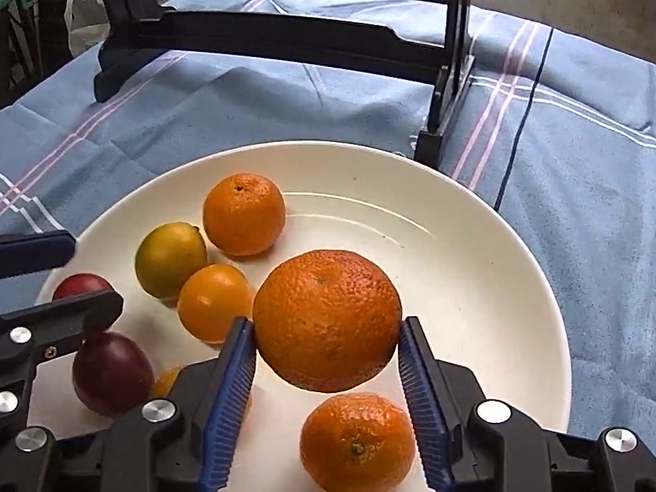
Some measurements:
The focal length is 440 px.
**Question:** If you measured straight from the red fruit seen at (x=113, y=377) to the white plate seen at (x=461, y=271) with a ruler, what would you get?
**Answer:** 17.1 cm.

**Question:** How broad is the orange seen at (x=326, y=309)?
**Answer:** 3.9 cm.

